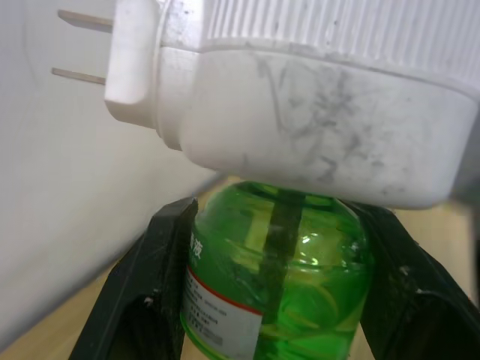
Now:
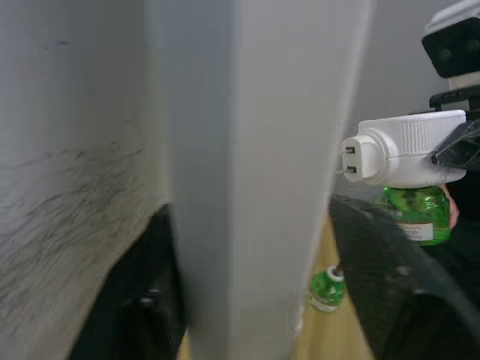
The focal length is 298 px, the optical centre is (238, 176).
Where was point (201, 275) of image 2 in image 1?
out of view
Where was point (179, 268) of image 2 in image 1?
out of view
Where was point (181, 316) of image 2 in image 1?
out of view
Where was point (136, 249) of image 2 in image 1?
on the gripper
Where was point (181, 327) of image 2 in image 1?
out of view
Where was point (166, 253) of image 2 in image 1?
out of view
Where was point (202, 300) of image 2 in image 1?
out of view
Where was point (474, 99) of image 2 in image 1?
out of view
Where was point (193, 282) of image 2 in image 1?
out of view
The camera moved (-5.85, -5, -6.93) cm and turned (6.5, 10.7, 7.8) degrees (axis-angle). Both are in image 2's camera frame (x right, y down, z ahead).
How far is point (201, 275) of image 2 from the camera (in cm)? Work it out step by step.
In image 1: out of view, so can't triangulate
Depth by eye: about 6.5 cm
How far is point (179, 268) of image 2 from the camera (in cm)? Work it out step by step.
In image 1: out of view, so can't triangulate
Depth by eye: about 6.7 cm
